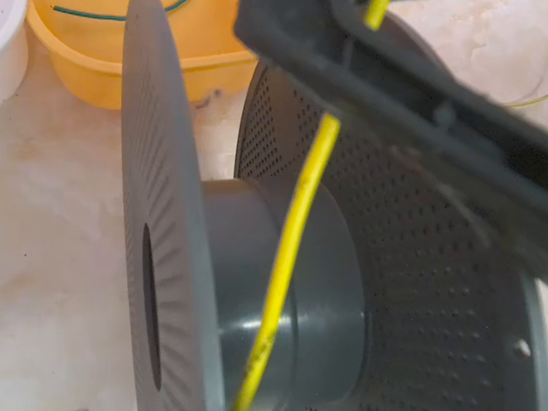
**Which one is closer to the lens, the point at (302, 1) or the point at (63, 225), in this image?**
the point at (302, 1)

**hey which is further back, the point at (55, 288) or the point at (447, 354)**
the point at (55, 288)

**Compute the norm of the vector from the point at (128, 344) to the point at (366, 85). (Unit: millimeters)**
~226 mm

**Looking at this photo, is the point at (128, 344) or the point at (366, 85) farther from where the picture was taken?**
the point at (128, 344)

